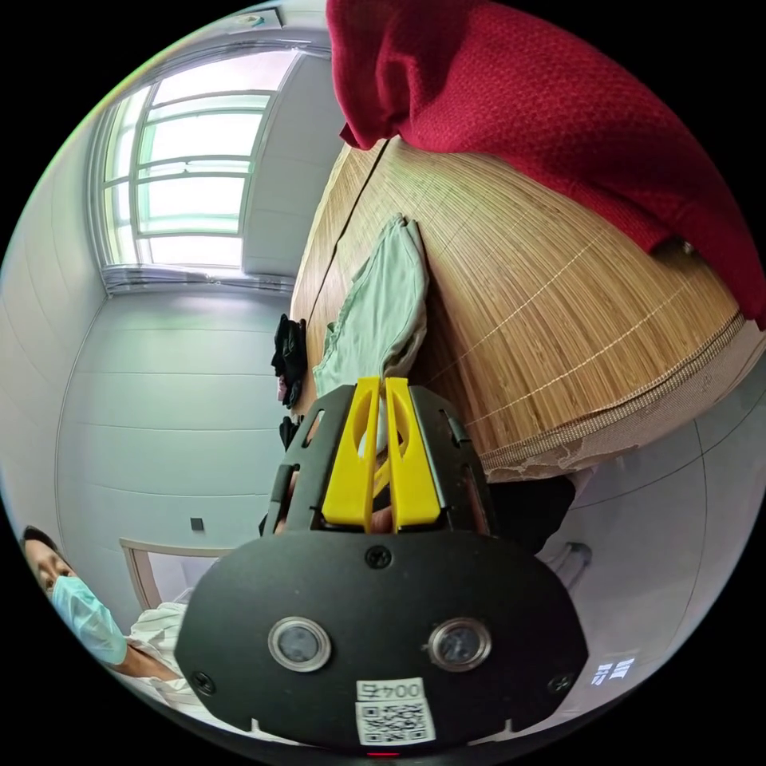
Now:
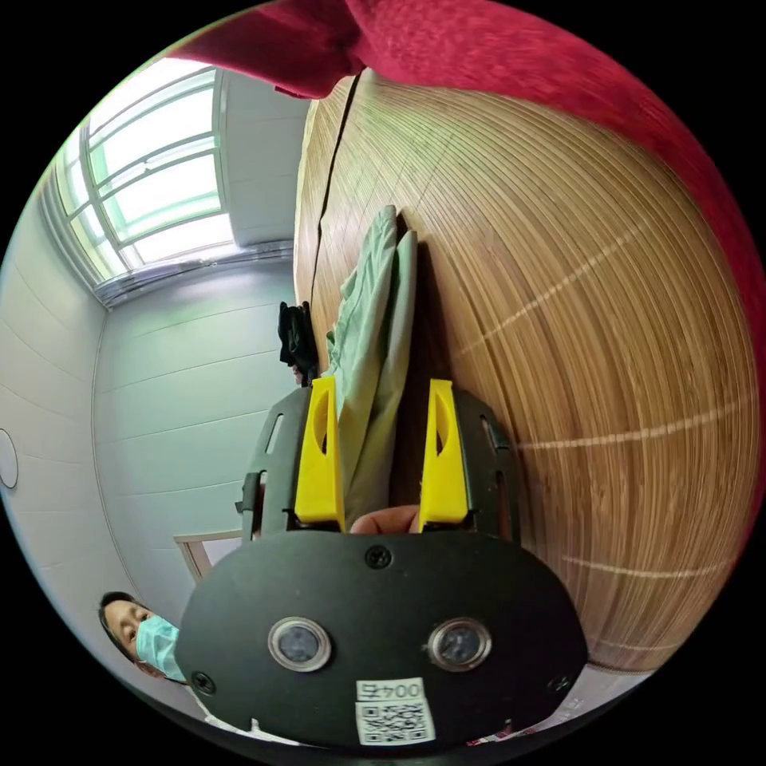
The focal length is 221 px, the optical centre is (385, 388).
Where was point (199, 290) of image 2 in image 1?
[198, 304]
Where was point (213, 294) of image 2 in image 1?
[209, 311]
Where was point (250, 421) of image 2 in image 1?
[220, 438]
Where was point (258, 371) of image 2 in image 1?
[233, 391]
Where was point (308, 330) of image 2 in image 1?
[302, 344]
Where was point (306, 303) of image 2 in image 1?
[303, 321]
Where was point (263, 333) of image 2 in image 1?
[245, 358]
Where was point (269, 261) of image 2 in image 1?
[267, 292]
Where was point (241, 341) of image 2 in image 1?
[226, 360]
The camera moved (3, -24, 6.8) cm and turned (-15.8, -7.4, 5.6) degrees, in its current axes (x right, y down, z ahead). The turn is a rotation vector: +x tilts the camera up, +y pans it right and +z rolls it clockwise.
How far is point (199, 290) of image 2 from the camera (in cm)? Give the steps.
Match in image 1: (198, 304)
Lens distortion: too large to triangulate
Estimated depth ≈ 207.1 cm
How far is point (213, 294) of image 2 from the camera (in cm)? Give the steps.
Match in image 1: (209, 311)
Lens distortion: too large to triangulate
Estimated depth ≈ 215.3 cm
